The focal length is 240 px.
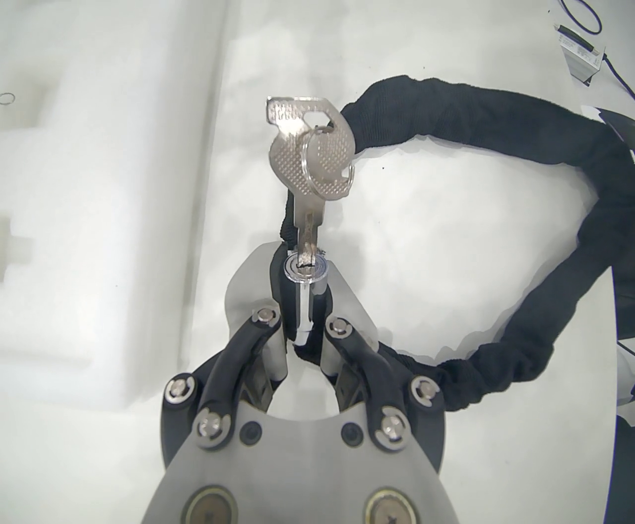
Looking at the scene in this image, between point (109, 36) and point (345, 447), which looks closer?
point (345, 447)

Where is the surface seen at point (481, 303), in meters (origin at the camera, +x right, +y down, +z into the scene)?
(0.107, 0.022, 0.138)

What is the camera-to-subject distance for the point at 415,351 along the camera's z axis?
13.6 centimetres

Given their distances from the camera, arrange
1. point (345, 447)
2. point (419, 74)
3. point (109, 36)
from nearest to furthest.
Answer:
1. point (345, 447)
2. point (109, 36)
3. point (419, 74)

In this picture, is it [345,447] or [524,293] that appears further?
[524,293]

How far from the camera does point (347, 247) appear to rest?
14.1 centimetres

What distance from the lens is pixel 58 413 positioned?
135 mm

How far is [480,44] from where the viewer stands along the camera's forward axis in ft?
0.50

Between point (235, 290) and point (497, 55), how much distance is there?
0.23 metres

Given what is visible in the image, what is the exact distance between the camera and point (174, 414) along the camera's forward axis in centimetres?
6.6

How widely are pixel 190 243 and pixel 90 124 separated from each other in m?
0.08

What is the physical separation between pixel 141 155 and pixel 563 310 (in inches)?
9.04

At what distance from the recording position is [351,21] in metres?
0.15

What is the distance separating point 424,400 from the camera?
68 mm

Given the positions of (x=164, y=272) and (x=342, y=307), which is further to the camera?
(x=164, y=272)

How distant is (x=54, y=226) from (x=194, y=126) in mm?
90

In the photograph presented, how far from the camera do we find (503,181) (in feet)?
0.47

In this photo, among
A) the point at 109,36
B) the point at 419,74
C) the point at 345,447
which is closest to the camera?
the point at 345,447

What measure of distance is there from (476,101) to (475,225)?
0.07 meters

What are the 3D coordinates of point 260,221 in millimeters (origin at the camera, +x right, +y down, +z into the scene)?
(-26, -27, 143)

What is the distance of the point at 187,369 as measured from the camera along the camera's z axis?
13.7 cm

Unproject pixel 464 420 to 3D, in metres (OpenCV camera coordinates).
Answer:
(0.094, 0.090, 0.133)

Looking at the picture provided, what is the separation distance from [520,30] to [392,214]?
18.1cm
